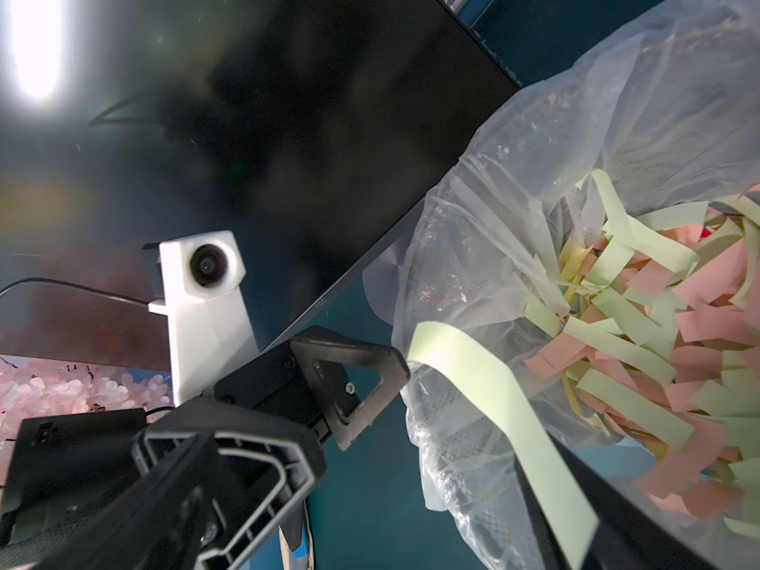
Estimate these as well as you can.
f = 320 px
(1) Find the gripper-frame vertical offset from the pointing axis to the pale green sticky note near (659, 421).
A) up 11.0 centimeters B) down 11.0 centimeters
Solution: B
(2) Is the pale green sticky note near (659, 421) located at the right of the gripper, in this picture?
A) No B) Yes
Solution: B
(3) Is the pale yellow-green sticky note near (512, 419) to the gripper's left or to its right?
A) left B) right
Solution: B
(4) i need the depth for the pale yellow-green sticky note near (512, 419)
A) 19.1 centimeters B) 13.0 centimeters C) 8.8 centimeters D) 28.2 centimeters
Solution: C
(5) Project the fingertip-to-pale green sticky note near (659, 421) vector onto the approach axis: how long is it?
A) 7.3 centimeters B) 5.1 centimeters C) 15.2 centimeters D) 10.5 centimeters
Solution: D
